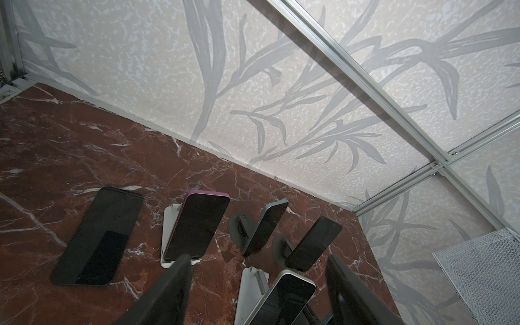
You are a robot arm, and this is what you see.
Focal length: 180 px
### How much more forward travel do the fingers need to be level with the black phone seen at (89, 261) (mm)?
120

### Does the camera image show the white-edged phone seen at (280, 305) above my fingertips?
no

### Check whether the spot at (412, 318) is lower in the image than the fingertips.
yes

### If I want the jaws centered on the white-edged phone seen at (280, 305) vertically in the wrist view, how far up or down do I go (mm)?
239 down

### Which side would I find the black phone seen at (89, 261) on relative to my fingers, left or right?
left

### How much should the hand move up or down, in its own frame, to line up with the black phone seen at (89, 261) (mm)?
154 down

